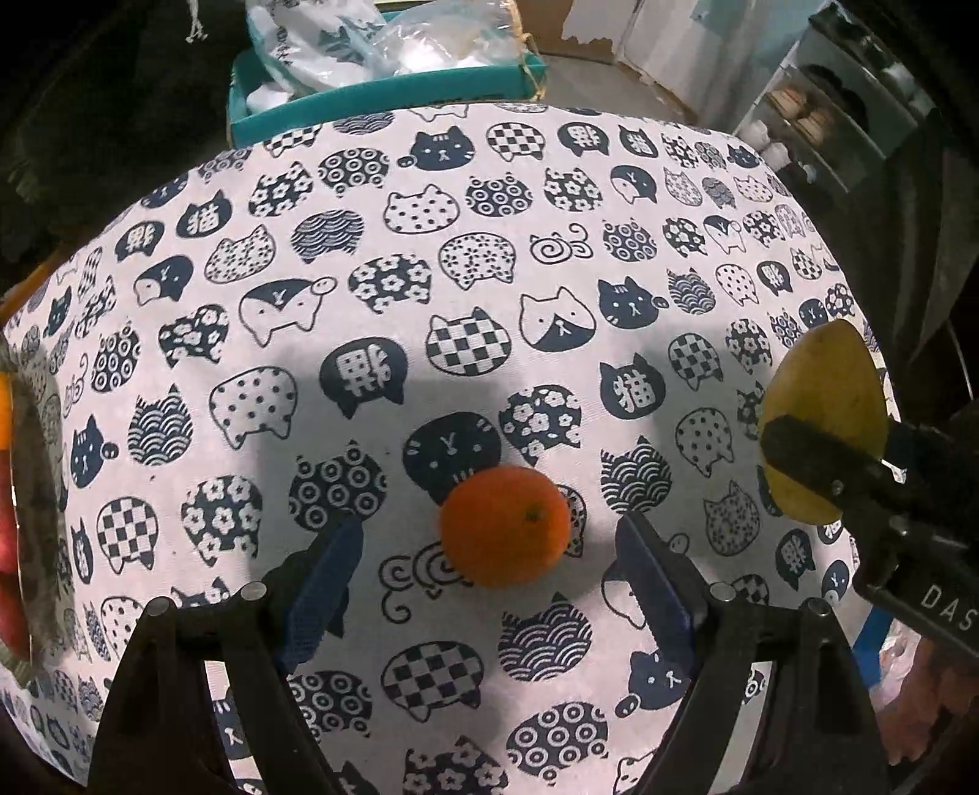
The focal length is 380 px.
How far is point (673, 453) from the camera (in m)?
0.173
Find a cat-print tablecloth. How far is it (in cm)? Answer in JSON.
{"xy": [465, 256], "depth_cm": 18.6}
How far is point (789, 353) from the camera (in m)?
0.109
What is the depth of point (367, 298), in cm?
16.6
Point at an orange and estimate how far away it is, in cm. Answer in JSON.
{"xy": [504, 527], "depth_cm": 11.4}
